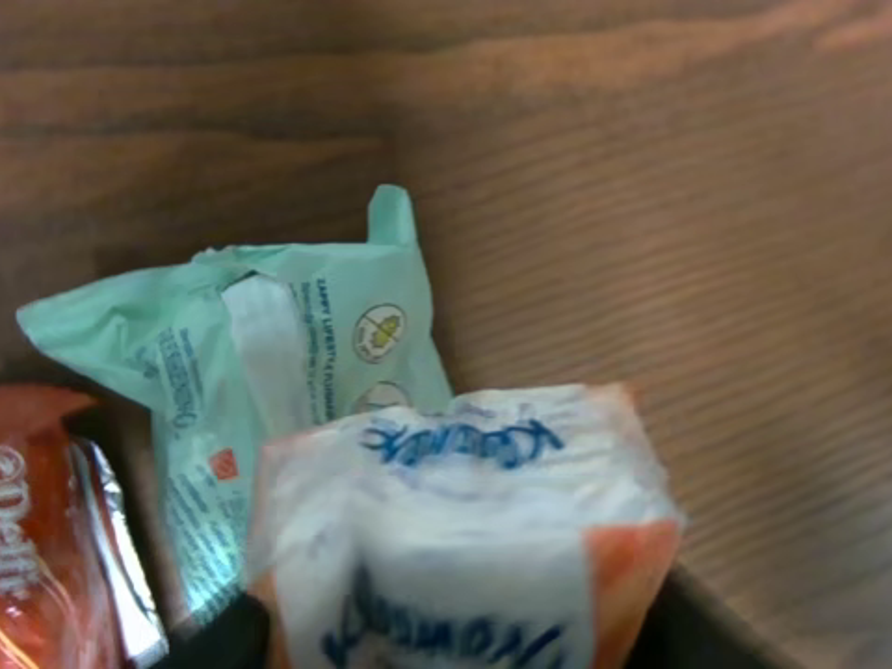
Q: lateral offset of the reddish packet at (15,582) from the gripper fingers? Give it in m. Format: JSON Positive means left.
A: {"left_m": 0.073}
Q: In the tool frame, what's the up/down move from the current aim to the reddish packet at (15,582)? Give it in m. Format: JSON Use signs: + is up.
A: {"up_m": -0.008}
